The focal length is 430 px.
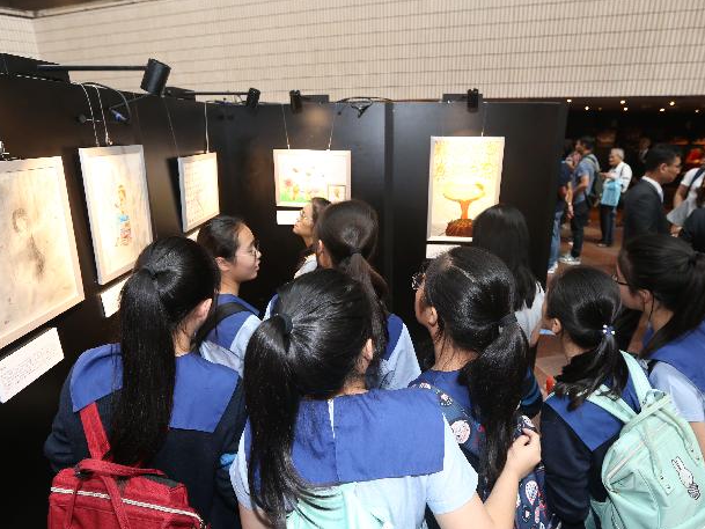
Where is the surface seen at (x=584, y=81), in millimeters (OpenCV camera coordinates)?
(3274, -2577, 5873)

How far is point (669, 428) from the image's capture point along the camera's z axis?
1223 millimetres

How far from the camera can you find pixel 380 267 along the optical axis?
444 centimetres

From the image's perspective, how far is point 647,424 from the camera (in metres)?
1.20

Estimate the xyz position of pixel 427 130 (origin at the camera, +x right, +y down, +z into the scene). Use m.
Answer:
(0.71, -1.25, 3.96)

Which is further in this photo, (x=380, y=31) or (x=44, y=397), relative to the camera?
(x=380, y=31)

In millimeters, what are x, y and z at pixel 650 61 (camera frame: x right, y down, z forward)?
(4004, -2720, 5540)

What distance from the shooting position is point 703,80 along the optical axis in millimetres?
5405

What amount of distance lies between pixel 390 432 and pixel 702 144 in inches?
504

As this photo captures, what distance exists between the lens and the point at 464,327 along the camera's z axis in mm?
1277

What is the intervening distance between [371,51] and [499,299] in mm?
6493

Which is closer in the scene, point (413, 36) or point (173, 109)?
point (173, 109)

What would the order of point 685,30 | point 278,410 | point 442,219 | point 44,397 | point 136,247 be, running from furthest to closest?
point 685,30, point 442,219, point 136,247, point 44,397, point 278,410

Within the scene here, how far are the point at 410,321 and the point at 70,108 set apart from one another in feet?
11.4

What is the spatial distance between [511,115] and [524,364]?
3.11 metres

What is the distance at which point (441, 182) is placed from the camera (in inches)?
157

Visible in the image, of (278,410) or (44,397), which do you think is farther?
(44,397)

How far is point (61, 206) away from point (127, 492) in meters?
1.47

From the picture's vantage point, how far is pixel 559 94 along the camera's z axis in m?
6.08

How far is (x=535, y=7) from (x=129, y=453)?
686cm

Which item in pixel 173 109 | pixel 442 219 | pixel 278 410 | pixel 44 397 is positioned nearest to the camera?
pixel 278 410

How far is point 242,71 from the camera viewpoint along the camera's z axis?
7.62 meters

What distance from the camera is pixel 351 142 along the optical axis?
13.7ft
